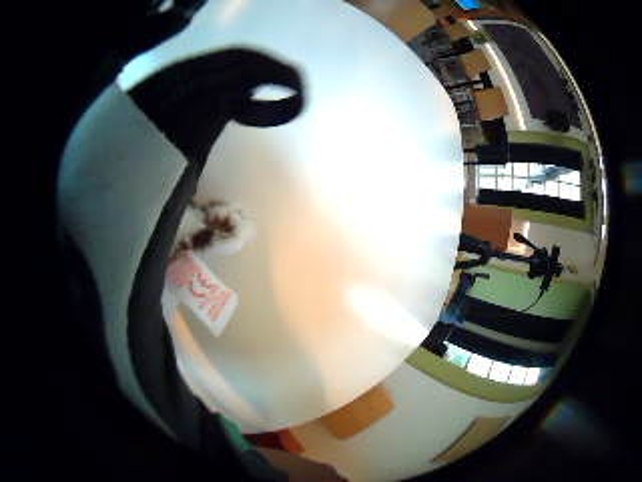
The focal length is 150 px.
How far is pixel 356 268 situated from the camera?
12.6 cm

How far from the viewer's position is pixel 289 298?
0.098 meters

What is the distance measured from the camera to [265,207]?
0.265 ft

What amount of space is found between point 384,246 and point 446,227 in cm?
20.1

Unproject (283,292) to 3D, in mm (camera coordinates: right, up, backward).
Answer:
(-28, -41, -95)

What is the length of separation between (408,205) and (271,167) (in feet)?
0.465

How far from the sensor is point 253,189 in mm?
76

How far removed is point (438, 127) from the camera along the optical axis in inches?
7.16

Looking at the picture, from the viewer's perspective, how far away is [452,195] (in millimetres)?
241

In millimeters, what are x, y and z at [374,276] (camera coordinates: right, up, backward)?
(47, -44, -141)

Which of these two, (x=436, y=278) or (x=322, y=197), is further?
(x=436, y=278)

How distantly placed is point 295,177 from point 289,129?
3.1 centimetres

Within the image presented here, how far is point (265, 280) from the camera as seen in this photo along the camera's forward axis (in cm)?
8.7

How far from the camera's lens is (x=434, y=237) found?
0.212 m

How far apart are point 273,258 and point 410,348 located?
1.403 feet

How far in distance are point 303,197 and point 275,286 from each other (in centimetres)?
5.9

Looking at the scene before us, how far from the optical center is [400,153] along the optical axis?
132 mm

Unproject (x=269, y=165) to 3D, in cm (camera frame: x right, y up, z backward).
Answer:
(-3.2, 3.7, -7.8)

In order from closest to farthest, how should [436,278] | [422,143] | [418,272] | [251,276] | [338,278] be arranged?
[251,276], [338,278], [422,143], [418,272], [436,278]

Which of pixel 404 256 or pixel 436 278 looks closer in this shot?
pixel 404 256

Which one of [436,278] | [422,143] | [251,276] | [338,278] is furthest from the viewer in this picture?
[436,278]

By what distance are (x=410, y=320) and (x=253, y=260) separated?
0.282 metres

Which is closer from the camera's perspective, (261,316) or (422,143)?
(261,316)
